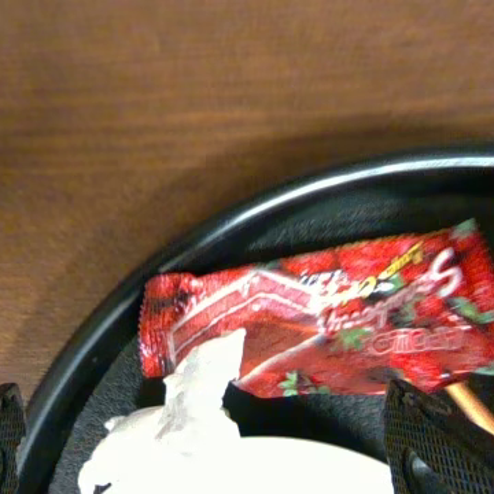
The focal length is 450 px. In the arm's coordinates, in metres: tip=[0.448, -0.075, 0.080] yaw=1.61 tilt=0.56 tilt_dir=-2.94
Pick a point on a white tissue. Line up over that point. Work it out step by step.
White tissue: at (161, 454)
Spot straight below the gripper: (220, 360)
Offset right in the image ≈ -0.020 m
Offset up in the image ≈ -0.031 m
Image right, in the arm's axes = (cos(yaw), sin(yaw)) = (cos(1.61), sin(1.61)) = (-0.039, 0.999)
Image up, in the arm's axes = (-sin(yaw), cos(yaw)) = (-0.999, -0.039)
Move = offset right · image right + offset up · image up = -0.020 · (-0.039, 0.999) + (-0.031) · (-0.999, -0.039) = (0.032, -0.019) m
New position = tip + move = (0.448, -0.075) + (0.032, -0.019) = (0.480, -0.094) m
Length of the move = √(0.032² + (-0.019)²) = 0.037 m
Lined up to begin with (within 0.02 m)? 0.037 ≥ 0.02, so no
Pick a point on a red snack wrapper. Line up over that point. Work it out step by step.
Red snack wrapper: at (372, 310)
Spot straight below the gripper: (220, 360)
Offset right in the image ≈ 0.055 m
Offset up in the image ≈ 0.018 m
Image right, in the arm's axes = (cos(yaw), sin(yaw)) = (cos(1.61), sin(1.61)) = (-0.039, 0.999)
Image up, in the arm's axes = (-sin(yaw), cos(yaw)) = (-0.999, -0.039)
Move = offset right · image right + offset up · image up = 0.055 · (-0.039, 0.999) + 0.018 · (-0.999, -0.039) = (-0.020, 0.054) m
New position = tip + move = (0.448, -0.075) + (-0.020, 0.054) = (0.428, -0.021) m
Length of the move = √((-0.020)² + 0.054²) = 0.058 m
Lined up to begin with (within 0.02 m)? 0.058 ≥ 0.02, so no
